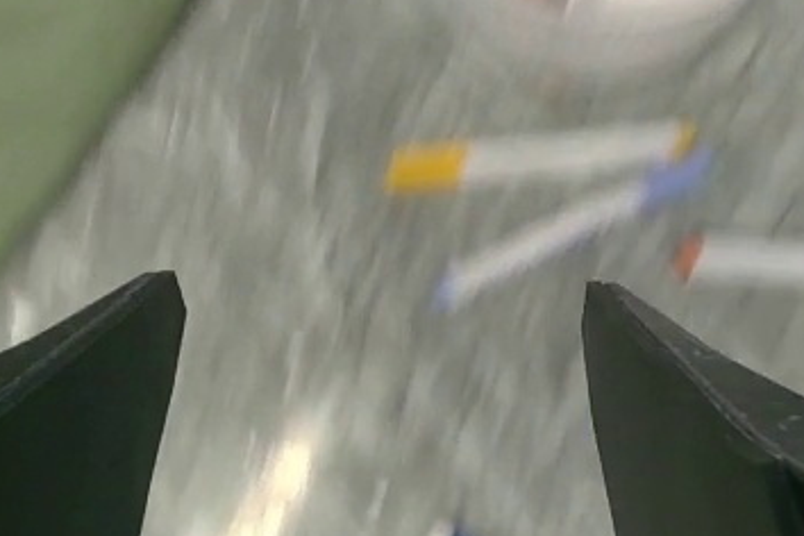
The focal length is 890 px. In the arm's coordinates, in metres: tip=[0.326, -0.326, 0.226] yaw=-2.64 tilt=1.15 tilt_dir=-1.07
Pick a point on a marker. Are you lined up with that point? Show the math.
Marker: pixel (493, 162)
Spot straight below the gripper: (412, 379)
Error right in the image ≈ 0.032 m
Error up in the image ≈ 0.088 m
Image right, in the arm's axes = (cos(yaw), sin(yaw)) = (cos(-2.64), sin(-2.64)) = (-0.877, -0.481)
Image up, in the arm's axes = (-sin(yaw), cos(yaw)) = (0.481, -0.877)
Move = error right * image right + error up * image up = 0.032 * (-0.877, -0.481) + 0.088 * (0.481, -0.877) = (0.014, -0.093) m
New position = tip + move = (0.326, -0.326) + (0.014, -0.093) = (0.340, -0.419) m
Length of the move = sqrt(0.014^2 + (-0.093)^2) = 0.094 m
Lined up (within 0.02 m)? 0.094 >= 0.02, so no
